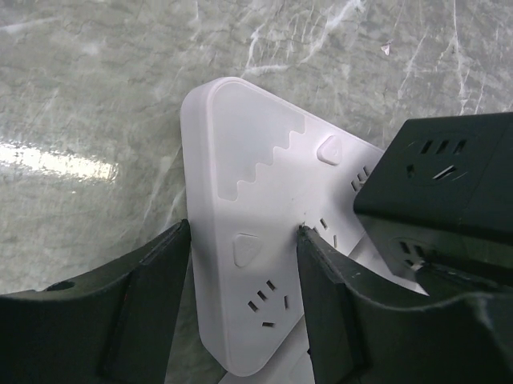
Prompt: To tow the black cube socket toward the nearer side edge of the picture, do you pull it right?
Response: Yes.

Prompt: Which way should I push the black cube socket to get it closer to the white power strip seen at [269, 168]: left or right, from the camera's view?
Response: Left.

